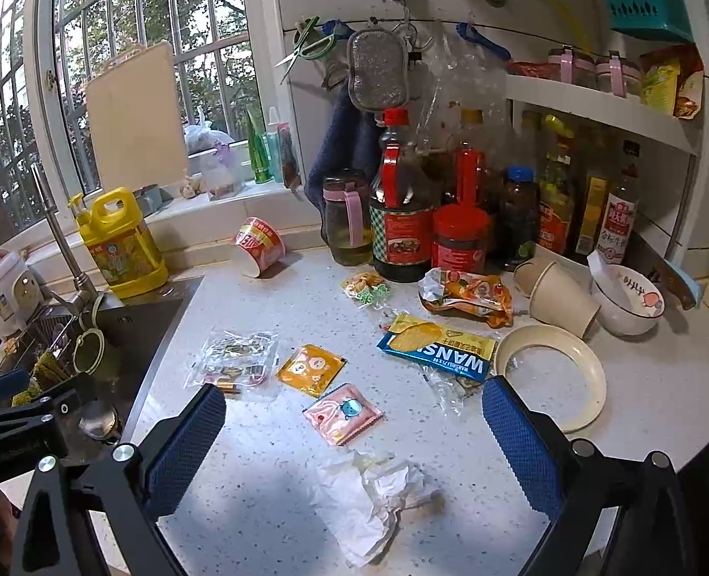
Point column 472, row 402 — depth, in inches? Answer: 12.1in.
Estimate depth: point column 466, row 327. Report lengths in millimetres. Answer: Roughly 397mm.
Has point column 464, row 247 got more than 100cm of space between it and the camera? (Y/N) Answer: N.
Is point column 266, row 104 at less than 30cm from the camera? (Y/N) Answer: N.
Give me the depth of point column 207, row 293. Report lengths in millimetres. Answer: Around 528mm.
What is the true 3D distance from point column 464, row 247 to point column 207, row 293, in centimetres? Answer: Just about 43.1cm.
